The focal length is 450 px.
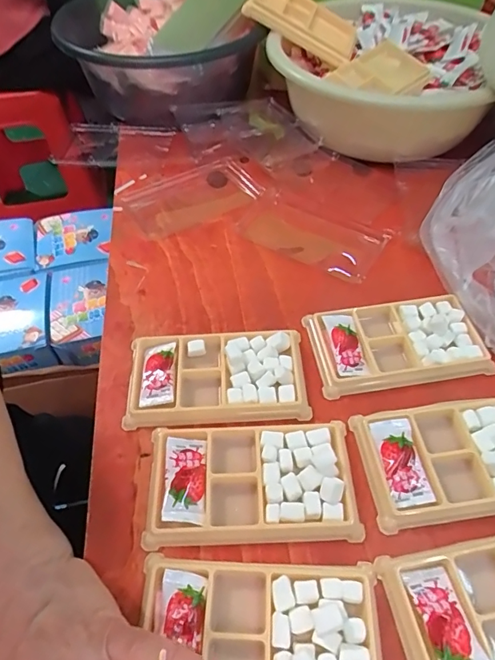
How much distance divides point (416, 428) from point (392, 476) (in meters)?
0.040

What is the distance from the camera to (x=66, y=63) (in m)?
1.223

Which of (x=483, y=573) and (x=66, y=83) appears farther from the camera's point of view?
(x=66, y=83)

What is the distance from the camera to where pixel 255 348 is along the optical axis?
36.7 cm

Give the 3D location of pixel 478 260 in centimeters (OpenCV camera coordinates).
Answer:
(19.0, -5.7, 36.9)

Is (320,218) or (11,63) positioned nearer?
(320,218)

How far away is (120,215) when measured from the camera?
48.1cm

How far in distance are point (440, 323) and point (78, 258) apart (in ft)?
2.185

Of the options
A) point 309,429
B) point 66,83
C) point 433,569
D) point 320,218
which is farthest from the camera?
point 66,83

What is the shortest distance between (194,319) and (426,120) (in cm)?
29.4

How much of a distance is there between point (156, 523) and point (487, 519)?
213 mm

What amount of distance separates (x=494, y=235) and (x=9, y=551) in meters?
0.414

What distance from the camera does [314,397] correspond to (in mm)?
346

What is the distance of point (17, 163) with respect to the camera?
58.72 inches

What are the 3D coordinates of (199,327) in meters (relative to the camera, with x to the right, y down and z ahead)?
(-0.042, -0.002, 0.388)

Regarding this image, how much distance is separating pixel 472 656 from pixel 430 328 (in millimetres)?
217

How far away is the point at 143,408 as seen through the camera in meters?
0.329

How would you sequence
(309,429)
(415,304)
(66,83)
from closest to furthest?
(309,429), (415,304), (66,83)

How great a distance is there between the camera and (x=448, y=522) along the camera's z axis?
28.8 cm

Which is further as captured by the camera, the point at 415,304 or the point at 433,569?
the point at 415,304

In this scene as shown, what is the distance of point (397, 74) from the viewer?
0.538 metres

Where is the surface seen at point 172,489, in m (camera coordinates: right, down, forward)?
(-0.049, 0.105, 0.293)

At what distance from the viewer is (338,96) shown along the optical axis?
44.5 cm
